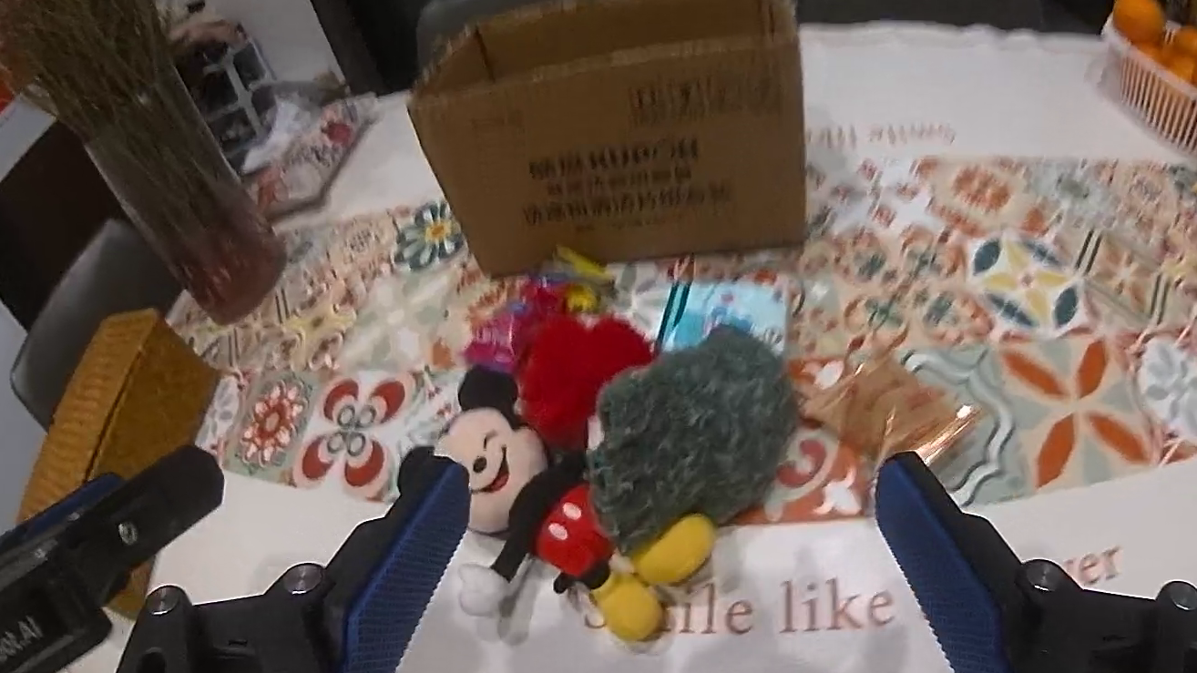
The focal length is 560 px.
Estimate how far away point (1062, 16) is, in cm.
225.8
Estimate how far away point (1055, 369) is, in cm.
27.6
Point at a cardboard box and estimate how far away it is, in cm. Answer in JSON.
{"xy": [633, 123], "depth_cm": 30.1}
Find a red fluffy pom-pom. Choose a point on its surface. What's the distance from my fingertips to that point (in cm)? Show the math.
Where the fingertips would meet: at (674, 459), depth ≈ 12.9 cm
Red fluffy pom-pom: at (572, 361), depth ≈ 26.4 cm
Forward = object depth - fingertip depth = 26.4 - 12.9 = 13.5 cm
Right of the fingertips ≈ -4.7 cm
Down from the fingertips ≈ -0.9 cm
Distance = sqrt(forward^2 + right^2 + down^2) = sqrt(13.5^2 + (-4.7)^2 + (-0.9)^2) = 14.3 cm
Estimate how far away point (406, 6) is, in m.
1.465
